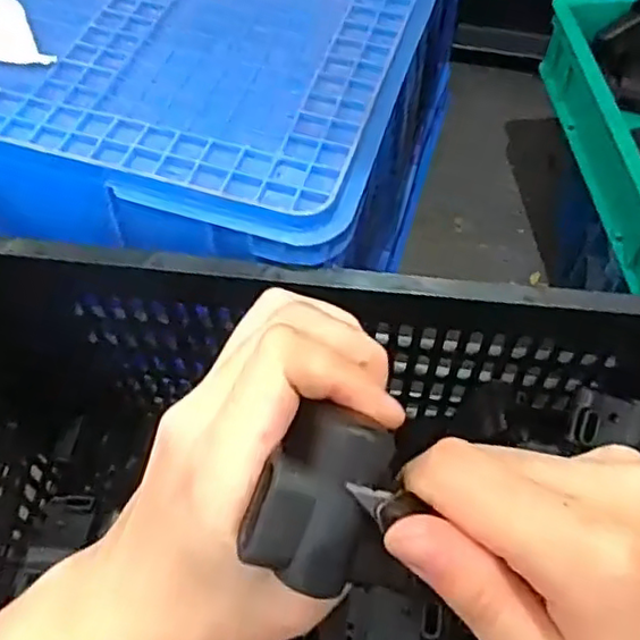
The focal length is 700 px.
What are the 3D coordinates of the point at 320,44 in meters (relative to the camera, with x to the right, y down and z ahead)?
(0.000, -0.219, 0.536)

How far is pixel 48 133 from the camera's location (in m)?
0.488

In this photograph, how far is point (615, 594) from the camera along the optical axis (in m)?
0.158

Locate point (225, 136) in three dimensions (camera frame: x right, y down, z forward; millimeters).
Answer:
(-67, -131, 488)

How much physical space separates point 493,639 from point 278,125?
39.0 centimetres

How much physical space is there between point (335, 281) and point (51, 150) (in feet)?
0.713

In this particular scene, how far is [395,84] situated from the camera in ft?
1.742

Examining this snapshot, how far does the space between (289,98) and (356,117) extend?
0.175ft

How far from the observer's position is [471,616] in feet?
0.570

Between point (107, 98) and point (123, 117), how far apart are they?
2.7 cm

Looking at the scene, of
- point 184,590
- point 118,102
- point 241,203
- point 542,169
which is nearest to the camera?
point 184,590

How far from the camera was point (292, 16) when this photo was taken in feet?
1.830

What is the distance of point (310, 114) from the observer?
0.496 meters

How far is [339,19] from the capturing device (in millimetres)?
551

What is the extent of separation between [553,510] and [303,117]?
1.264 feet

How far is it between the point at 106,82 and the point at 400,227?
424mm

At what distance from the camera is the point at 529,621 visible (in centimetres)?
16.9

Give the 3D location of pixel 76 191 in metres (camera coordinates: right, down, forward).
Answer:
(-0.175, -0.094, 0.500)

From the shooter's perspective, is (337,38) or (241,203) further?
(337,38)

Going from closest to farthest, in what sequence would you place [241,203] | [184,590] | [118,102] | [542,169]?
[184,590]
[241,203]
[118,102]
[542,169]

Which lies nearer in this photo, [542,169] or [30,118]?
[30,118]

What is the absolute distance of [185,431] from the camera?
196 millimetres
